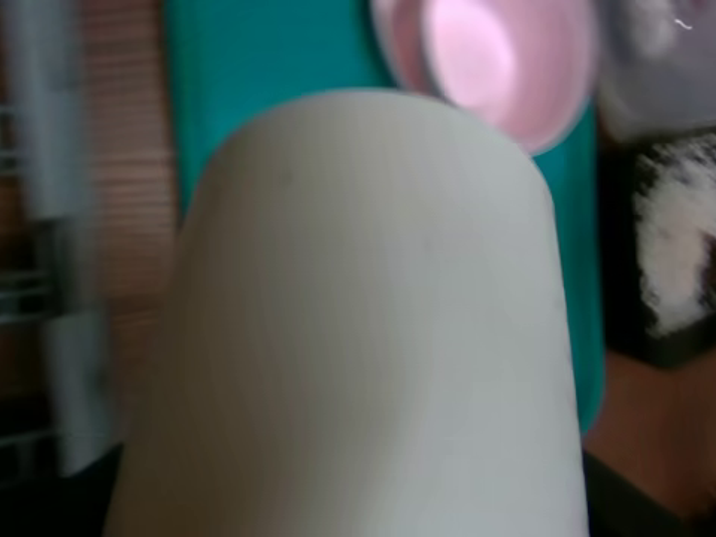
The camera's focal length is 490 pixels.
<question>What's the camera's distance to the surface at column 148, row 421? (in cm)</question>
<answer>About 6.7 cm</answer>
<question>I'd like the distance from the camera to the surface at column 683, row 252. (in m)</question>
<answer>About 0.451 m</answer>
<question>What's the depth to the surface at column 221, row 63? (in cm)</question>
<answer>About 25.9 cm</answer>
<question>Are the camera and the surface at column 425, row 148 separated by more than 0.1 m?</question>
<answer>No</answer>
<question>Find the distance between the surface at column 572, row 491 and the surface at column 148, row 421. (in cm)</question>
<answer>About 6.1 cm</answer>
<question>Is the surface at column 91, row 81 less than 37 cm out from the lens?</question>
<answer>Yes</answer>
